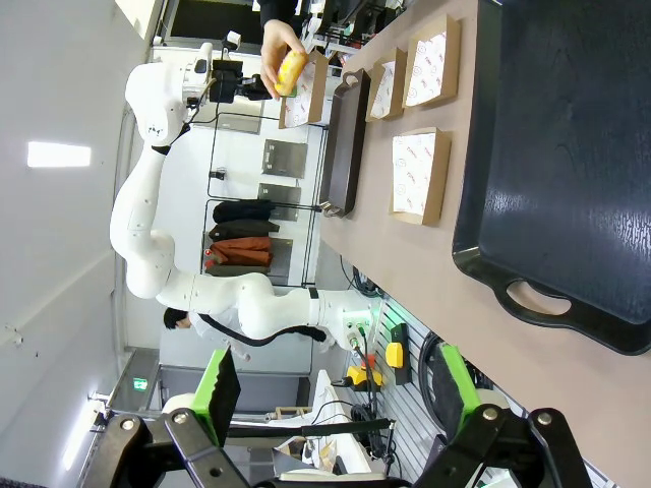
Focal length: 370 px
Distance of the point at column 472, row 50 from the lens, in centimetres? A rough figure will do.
About 45 cm.

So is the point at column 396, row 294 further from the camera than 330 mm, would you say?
yes

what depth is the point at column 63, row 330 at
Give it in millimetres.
Close to 2439 mm.

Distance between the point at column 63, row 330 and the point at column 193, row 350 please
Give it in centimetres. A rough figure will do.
approx 204 cm

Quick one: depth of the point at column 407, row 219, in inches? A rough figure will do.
23 in or so.

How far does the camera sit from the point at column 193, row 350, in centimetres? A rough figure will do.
433 cm.

